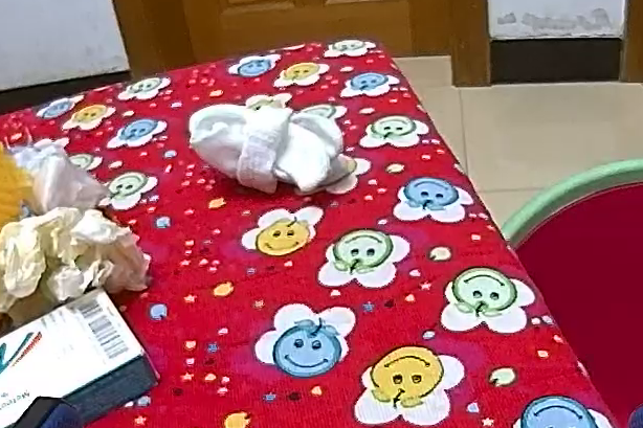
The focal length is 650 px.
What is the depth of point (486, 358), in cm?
22.9
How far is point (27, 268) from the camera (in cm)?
23.5
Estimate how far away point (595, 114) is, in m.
1.48
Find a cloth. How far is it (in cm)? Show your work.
Location: (268, 144)
Endpoints: (194, 148), (341, 148)
Size in pixels = 341 - 194 = 147 px
Physical size ≈ 7.5 cm
Distance = focal length * physical size / size in pixels = 650 * 7.5 / 147 = 33.2 cm
